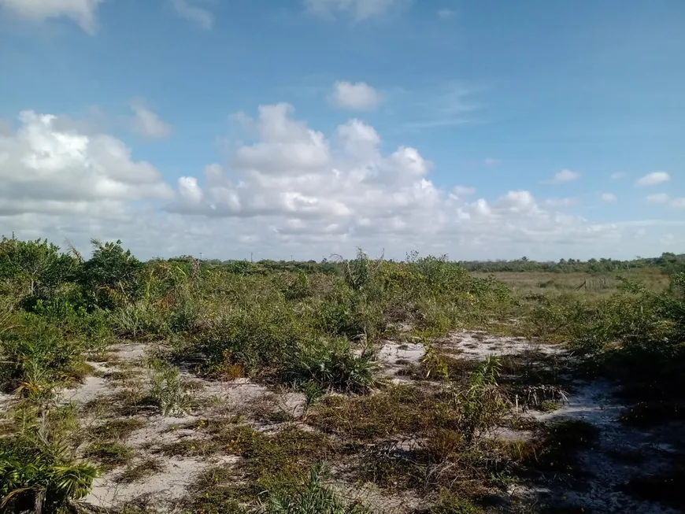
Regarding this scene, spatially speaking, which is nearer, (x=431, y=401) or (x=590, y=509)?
(x=590, y=509)

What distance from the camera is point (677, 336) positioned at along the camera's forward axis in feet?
24.0

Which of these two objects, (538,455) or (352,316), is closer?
(538,455)

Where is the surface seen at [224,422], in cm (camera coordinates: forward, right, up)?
(582, -143, -200)

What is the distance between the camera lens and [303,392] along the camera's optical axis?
268 inches

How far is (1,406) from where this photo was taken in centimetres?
620

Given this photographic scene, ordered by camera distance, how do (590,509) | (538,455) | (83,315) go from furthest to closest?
(83,315) > (538,455) > (590,509)

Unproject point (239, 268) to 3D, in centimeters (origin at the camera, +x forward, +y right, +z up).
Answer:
(2064, -441, -47)

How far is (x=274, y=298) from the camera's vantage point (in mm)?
12594

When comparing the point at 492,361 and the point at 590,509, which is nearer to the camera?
the point at 590,509

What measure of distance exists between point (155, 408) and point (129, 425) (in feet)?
1.82

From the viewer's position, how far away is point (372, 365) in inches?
281

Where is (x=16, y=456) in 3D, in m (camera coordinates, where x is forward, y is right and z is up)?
(3.85, -2.61, -1.59)

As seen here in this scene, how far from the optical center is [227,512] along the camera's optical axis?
390cm

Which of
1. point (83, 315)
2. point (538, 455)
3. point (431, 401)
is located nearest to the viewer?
point (538, 455)

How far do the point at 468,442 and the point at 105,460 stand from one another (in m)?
3.69

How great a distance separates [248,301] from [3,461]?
7.78 m

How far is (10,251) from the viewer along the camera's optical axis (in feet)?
40.3

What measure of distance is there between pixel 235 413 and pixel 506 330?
6.98 m

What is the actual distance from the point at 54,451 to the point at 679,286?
38.5ft

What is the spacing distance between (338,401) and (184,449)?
2.13m

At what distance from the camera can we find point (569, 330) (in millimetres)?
10617

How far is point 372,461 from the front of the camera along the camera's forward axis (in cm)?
480
